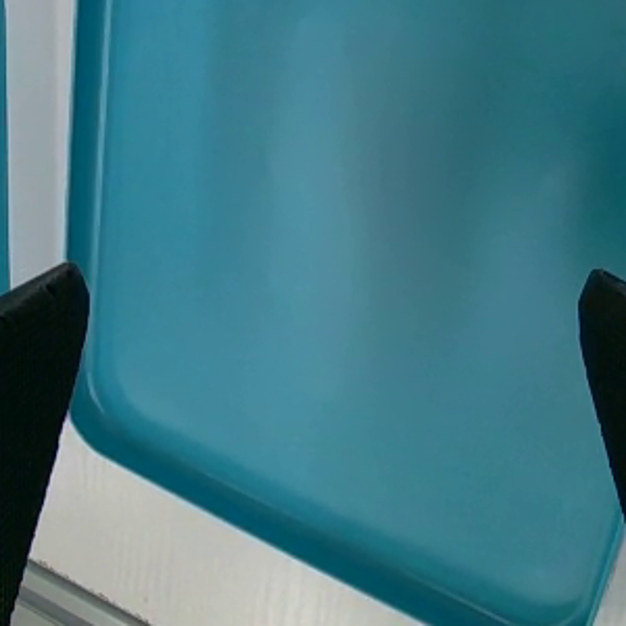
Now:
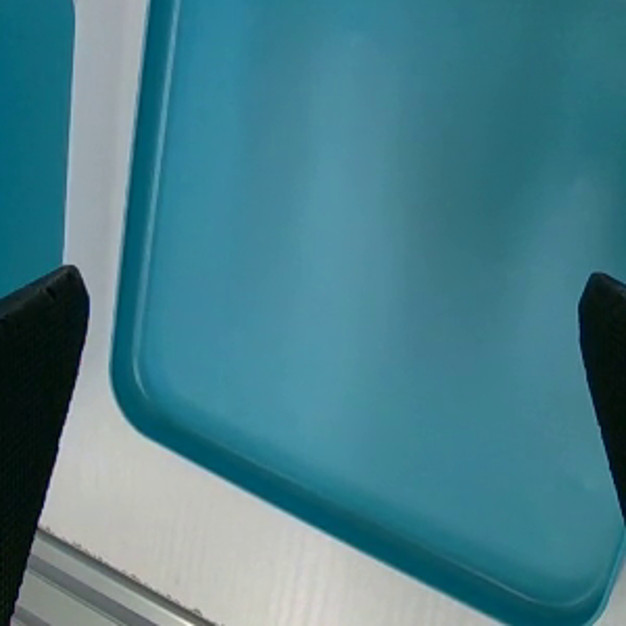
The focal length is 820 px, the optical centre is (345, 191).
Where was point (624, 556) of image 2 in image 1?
[611, 575]
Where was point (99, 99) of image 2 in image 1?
[34, 96]
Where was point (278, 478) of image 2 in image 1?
[242, 497]
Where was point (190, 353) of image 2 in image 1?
[145, 366]
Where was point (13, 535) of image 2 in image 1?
on the gripper
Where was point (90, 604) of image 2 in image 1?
[59, 623]
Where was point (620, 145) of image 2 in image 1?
[592, 137]
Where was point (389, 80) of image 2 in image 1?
[338, 70]
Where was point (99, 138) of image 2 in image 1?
[37, 139]
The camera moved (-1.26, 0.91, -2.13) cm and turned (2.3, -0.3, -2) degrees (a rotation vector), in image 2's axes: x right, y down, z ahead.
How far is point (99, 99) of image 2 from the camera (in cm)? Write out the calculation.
Same point in image 1: (34, 96)
Lens distortion: small
Without the rotation = (34, 96) rotated by (-2.3, 0.3, 2) degrees = (43, 119)
Parallax in x = 43 - 99 = -56 px
Pixels from centre = 43 - 345 = -302 px
Depth = (focal length * move right - pixels from centre * move ahead) / parallax = (820 * (-1.26) - (-302) * (-2.13)) / (-56) = (-1033.2 - 643.26) / (-56) = -1676.46 / (-56) = 29.9 cm
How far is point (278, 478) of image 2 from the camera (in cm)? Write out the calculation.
Same point in image 1: (242, 497)
Lens distortion: small
Without the rotation = (242, 497) rotated by (-2.3, 0.3, 2) degrees = (233, 531)
Parallax in y = 531 - 478 = 53 px
Pixels from centre = 531 - 191 = 340 px
Depth = (focal length * move down - pixels from centre * move ahead) / parallax = (820 * 0.91 - 340 * (-2.13)) / 53 = (746.2 - (-724.2)) / 53 = 1470.4 / 53 = 27.7 cm
